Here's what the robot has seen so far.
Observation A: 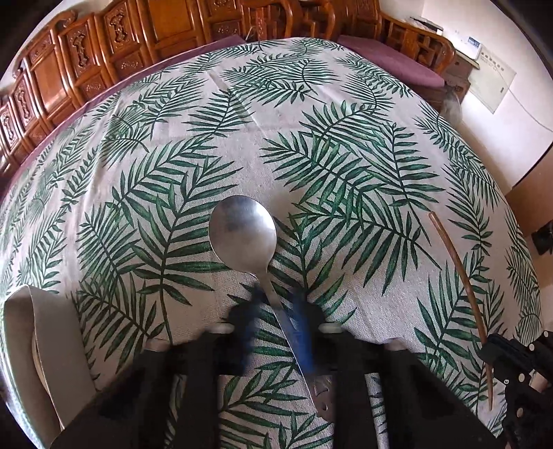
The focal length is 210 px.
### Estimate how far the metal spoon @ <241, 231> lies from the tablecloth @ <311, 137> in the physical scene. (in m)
0.117 metres

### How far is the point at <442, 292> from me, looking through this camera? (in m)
0.124 metres

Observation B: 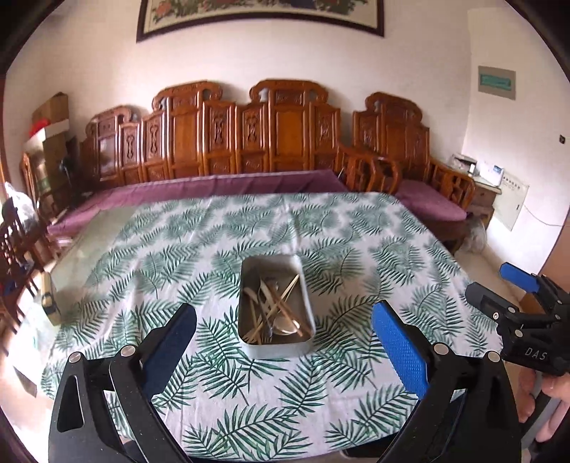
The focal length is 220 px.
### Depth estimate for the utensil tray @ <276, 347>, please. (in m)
0.304 metres

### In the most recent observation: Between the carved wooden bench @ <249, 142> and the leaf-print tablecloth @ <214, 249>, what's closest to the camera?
the leaf-print tablecloth

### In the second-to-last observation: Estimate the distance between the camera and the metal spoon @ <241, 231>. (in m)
0.134 metres

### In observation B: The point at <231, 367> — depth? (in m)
0.313 metres

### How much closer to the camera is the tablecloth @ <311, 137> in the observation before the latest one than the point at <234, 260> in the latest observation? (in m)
0.344 metres

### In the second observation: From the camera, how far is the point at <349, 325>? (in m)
0.386 metres

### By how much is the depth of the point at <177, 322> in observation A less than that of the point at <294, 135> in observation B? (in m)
1.205 metres

